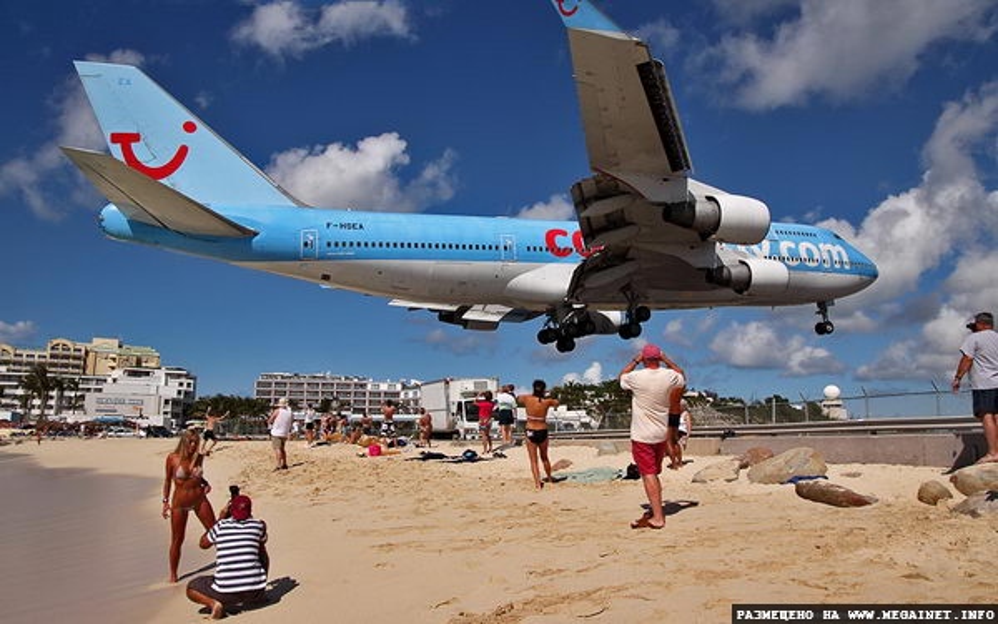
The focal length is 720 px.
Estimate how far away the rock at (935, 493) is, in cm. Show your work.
Edges: (916, 495), (953, 495)
Real size: about 35.9 cm
Size in pixels = 953 - 916 = 37 px
Distance = focal length * real size / size in pixels = 720 * 35.9 / 37 = 698.6 cm
